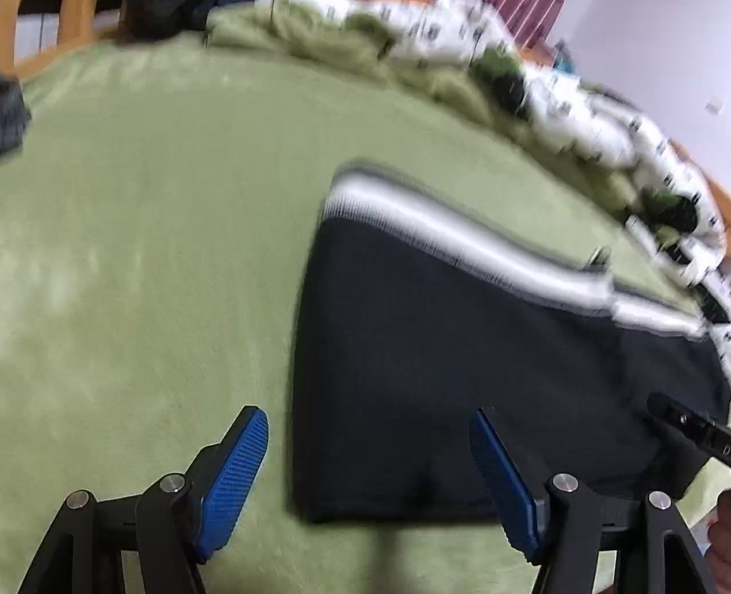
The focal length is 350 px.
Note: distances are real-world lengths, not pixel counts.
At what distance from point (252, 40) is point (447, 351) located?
77.4cm

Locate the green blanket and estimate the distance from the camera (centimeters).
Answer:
[117,265], 17.2 centimeters

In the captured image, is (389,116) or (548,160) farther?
(548,160)

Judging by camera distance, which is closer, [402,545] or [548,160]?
[402,545]

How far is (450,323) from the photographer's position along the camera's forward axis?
0.19 metres

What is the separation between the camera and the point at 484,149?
1.968ft

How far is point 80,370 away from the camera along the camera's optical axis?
0.13 meters

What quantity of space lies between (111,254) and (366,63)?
68.8 centimetres

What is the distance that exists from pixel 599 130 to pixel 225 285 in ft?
2.71

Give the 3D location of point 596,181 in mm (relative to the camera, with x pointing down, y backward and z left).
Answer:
(-296, -709, -568)

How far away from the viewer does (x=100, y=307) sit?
0.496 ft

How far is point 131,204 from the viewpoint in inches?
8.26

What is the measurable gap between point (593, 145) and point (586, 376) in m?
0.67

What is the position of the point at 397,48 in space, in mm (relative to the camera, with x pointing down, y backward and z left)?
(-555, -642, -67)

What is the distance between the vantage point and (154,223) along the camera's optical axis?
205 mm

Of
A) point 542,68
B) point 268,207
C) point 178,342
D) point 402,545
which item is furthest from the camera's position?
point 542,68

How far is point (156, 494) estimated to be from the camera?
0.06 metres

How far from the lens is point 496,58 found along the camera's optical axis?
0.64 metres
